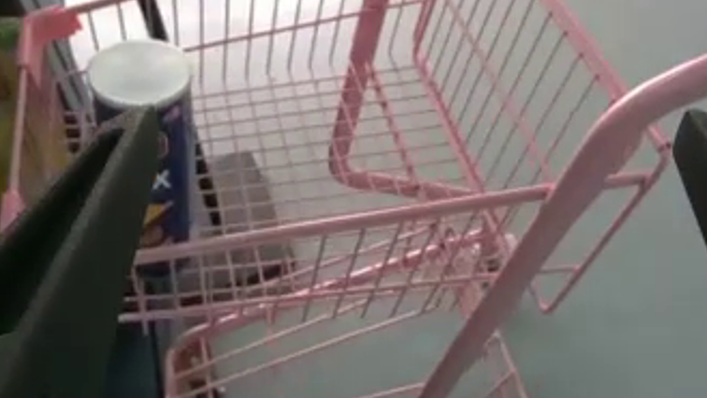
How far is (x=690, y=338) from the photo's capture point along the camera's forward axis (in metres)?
1.283

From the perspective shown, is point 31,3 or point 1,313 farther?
point 31,3

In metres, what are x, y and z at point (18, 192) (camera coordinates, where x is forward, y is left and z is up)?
(0.529, 0.251, 0.005)

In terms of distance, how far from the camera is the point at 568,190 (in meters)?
0.462

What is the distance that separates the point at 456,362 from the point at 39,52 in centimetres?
47.9

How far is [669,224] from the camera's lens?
4.687ft

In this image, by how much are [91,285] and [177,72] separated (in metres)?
0.406

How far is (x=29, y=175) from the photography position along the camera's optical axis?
0.570m

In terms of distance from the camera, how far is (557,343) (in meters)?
1.287

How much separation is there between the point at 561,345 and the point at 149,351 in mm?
715

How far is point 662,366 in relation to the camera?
4.115ft

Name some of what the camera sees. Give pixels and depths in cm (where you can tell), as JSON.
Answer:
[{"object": "can", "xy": [172, 155]}, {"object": "cart", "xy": [624, 134], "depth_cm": 42.8}]

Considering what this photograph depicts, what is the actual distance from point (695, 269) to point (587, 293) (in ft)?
0.730

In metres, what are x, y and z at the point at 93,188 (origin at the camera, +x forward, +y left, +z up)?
(0.103, 0.038, 0.002)

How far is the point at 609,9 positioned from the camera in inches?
72.00

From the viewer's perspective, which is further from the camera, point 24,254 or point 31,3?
point 31,3

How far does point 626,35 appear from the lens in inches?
69.79
